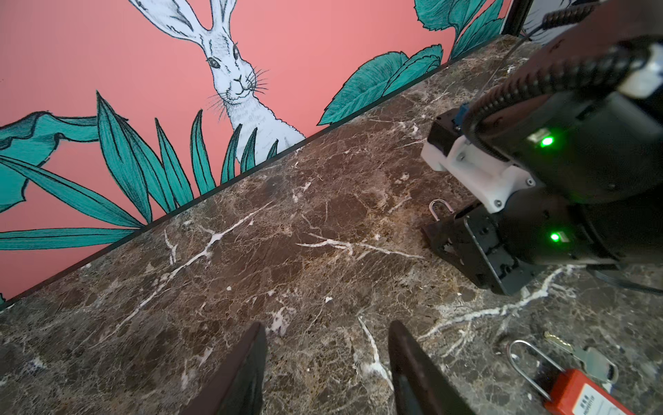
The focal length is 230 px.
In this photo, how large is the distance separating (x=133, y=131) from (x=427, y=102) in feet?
1.642

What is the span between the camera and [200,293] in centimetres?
31.7

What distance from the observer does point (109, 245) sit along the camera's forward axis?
409mm

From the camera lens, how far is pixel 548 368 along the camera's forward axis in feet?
0.716

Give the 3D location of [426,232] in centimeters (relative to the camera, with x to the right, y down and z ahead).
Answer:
(13.3, 3.9, 30.3)

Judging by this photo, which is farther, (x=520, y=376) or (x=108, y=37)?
(x=108, y=37)

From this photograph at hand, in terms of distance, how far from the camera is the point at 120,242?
404 mm

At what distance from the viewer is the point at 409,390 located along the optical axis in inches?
2.96

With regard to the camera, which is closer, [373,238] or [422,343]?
[422,343]

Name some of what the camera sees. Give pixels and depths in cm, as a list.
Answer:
- loose key (588, 359): 21.7 cm
- shackle (439, 212): 32.5 cm

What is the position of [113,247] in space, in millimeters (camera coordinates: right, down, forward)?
(-358, 76, 395)

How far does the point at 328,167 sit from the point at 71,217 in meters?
0.410

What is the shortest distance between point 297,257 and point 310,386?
13.6cm

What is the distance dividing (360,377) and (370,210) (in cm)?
19.1

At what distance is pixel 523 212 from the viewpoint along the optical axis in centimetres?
17.2

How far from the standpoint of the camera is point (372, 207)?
0.347 meters

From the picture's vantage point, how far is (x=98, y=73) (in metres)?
0.281

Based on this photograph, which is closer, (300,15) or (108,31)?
(108,31)
